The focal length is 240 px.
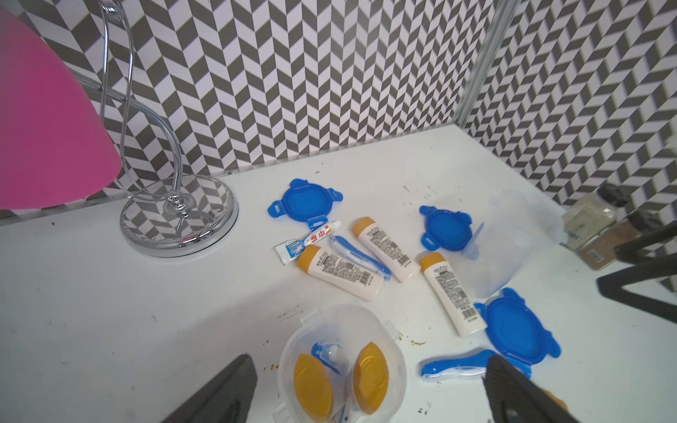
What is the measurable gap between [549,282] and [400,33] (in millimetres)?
510

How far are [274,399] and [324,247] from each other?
18.5 centimetres

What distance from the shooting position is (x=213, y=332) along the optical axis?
27.7 cm

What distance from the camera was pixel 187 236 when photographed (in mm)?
328

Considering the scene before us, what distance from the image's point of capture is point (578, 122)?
0.511m

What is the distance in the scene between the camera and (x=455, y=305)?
321 millimetres

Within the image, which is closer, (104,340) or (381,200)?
(104,340)

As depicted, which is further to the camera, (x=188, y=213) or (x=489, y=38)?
(x=489, y=38)

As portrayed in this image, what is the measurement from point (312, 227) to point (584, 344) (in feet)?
1.390

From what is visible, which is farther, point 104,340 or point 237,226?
point 237,226

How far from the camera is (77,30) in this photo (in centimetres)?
27.3

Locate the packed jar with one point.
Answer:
(337, 318)

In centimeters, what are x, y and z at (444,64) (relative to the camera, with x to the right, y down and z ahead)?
(20.7, -37.2, 57.8)

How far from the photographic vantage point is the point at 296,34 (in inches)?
15.08

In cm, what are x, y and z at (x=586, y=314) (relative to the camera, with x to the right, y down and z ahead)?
(34.8, 12.5, 36.3)

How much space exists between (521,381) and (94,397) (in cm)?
36.3

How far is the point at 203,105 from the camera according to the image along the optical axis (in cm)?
37.8

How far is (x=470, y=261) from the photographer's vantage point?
35.9cm
